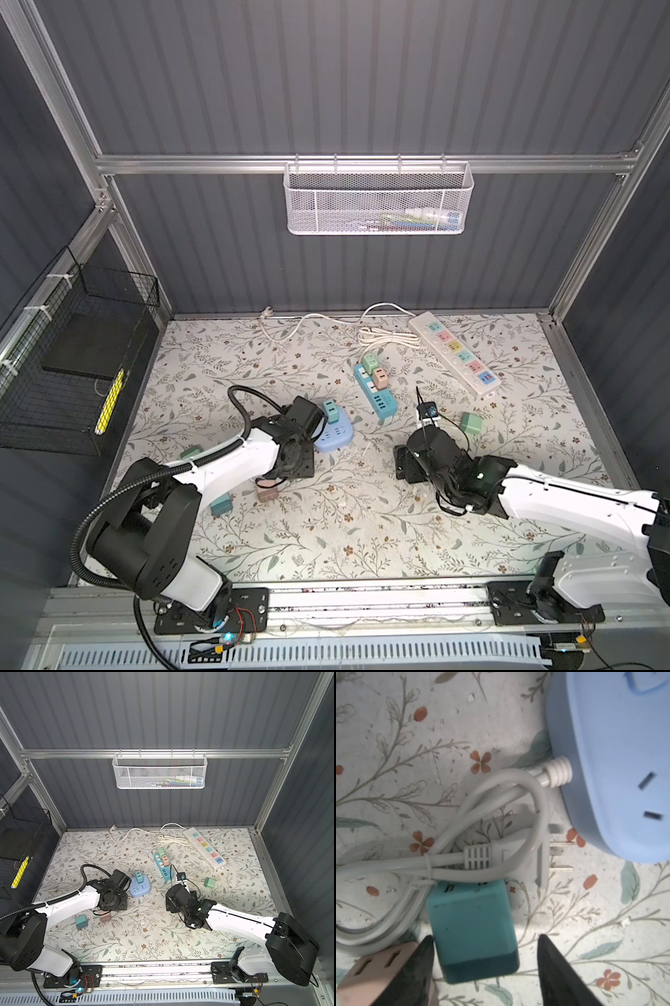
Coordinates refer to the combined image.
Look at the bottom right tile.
(1) What's the teal plug at pixel column 471, row 926's width in inches?
Solution: 1.5 inches
(2) Which one is more in the foreground, the pale blue socket block at pixel column 651, row 758 or the loose pink plug at pixel column 379, row 975?
Solution: The pale blue socket block
